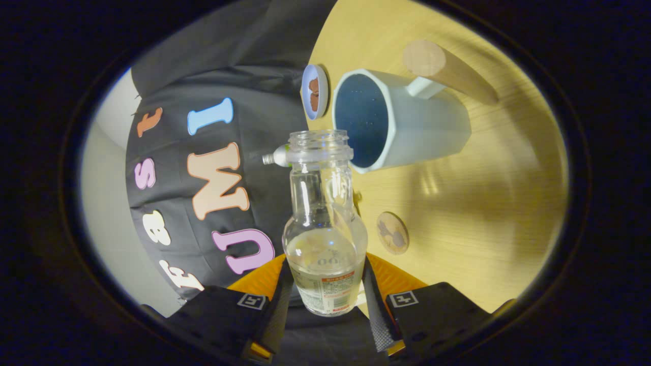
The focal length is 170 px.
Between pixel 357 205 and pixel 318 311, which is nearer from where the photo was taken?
pixel 318 311

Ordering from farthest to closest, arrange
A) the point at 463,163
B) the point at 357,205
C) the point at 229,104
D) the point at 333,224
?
the point at 229,104 > the point at 357,205 > the point at 463,163 > the point at 333,224

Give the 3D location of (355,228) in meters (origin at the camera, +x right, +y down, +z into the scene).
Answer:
(0.016, 0.029, 0.104)

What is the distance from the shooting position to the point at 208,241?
0.65m

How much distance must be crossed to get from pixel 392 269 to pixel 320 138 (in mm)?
115

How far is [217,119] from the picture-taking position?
25.12 inches

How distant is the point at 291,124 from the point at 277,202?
43.1cm

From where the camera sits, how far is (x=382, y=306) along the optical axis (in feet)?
0.21

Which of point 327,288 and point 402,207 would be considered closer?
point 327,288

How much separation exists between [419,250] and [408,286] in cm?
16.6

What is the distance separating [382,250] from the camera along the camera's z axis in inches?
12.00

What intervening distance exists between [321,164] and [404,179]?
17.7cm

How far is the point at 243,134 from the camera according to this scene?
0.68 metres

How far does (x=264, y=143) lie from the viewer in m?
0.71

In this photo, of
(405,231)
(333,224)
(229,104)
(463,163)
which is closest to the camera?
(333,224)

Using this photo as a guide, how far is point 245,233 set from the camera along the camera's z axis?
706 mm

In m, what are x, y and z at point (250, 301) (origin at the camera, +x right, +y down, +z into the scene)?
(-0.042, 0.068, 0.060)

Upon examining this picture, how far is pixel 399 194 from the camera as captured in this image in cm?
24.2

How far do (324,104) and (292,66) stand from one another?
26.88 inches

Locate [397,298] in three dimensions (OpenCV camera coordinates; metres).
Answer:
(0.035, 0.066, 0.064)

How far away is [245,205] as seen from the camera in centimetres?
70.5

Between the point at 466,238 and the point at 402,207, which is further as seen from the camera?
the point at 402,207

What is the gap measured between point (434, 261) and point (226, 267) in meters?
0.93
